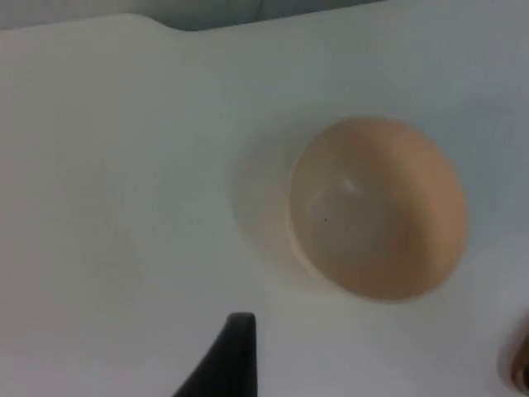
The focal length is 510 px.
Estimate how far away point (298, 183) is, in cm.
43.7
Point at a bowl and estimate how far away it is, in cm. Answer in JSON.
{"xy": [378, 207], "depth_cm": 44.8}
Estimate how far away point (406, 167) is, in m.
0.42
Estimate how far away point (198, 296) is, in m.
0.40
